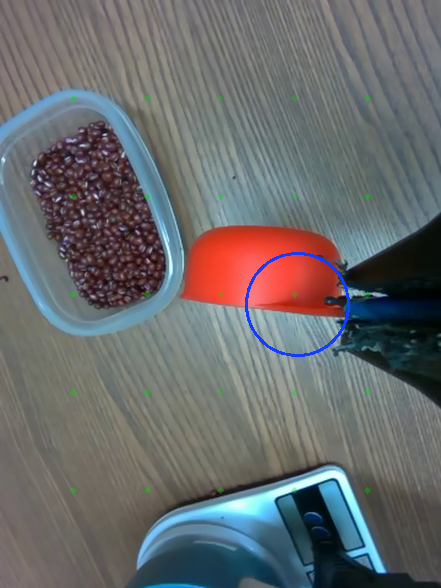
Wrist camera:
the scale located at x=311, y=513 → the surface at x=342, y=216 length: 25 cm
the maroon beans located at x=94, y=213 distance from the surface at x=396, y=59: 24 cm
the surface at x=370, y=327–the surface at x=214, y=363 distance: 28 cm
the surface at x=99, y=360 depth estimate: 37 cm
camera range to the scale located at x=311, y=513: 33 cm
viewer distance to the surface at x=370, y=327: 8 cm
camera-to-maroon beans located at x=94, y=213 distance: 30 cm
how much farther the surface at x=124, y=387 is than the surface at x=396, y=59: 9 cm
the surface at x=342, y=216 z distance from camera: 31 cm
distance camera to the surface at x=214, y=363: 35 cm
